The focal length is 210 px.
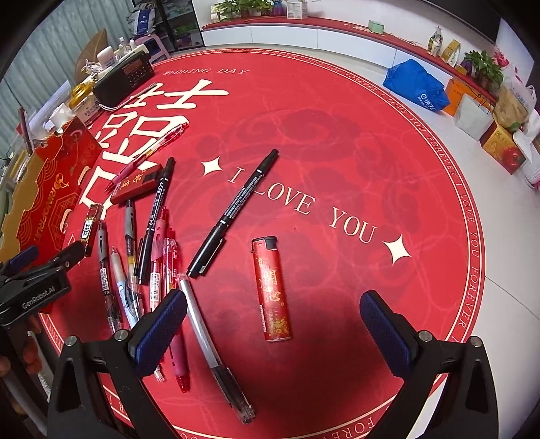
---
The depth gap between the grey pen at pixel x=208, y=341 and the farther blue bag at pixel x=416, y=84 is 62.0 cm.
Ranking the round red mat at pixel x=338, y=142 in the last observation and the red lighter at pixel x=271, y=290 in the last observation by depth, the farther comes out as the round red mat.
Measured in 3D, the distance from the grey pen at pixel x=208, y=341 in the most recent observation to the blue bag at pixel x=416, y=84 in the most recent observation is 140.9 cm.
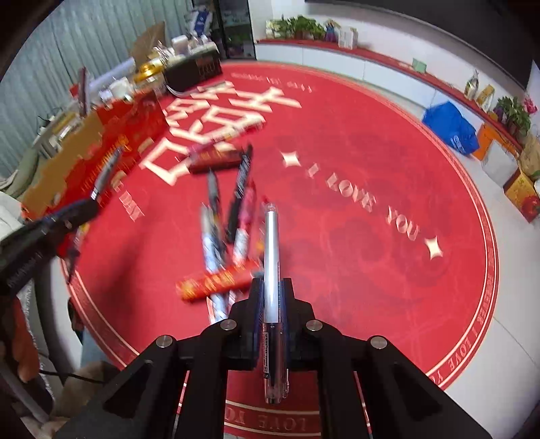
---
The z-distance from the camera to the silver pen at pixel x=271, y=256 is 12.7 cm.
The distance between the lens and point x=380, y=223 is 18.9 cm.
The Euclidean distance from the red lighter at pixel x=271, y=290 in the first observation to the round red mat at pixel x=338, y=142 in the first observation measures 16.6 cm.
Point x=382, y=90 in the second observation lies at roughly 112.8 cm from the camera.
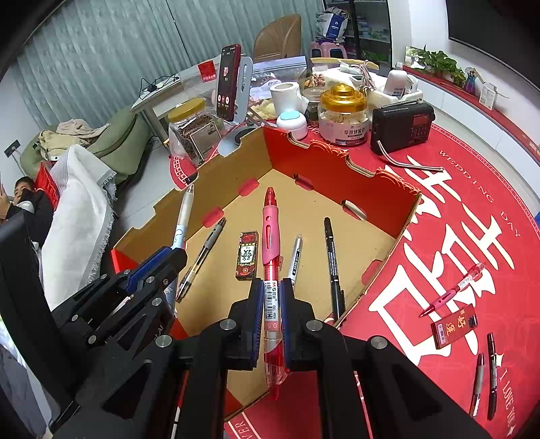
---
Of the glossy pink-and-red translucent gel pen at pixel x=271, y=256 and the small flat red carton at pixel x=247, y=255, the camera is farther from the small flat red carton.
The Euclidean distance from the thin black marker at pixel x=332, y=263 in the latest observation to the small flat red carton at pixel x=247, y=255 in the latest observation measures 10.4 cm.
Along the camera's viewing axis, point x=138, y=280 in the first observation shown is 15.3 cm out.
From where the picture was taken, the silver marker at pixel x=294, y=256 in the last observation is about 24.5 cm away.
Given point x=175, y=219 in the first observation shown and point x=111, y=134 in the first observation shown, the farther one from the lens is point x=111, y=134 in the first observation shown.
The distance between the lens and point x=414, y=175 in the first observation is 18.0 cm.
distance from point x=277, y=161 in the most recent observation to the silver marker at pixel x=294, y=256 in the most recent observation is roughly 16.9 cm
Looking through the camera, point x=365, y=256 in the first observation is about 15.4 cm away.
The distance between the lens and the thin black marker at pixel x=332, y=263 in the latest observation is 23.0 cm.
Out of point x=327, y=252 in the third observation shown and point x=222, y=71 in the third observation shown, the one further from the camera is point x=222, y=71 in the third observation shown.
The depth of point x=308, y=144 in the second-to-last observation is 25.4 cm.
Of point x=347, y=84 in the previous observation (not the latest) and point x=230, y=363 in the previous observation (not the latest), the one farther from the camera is point x=347, y=84 in the previous observation (not the latest).
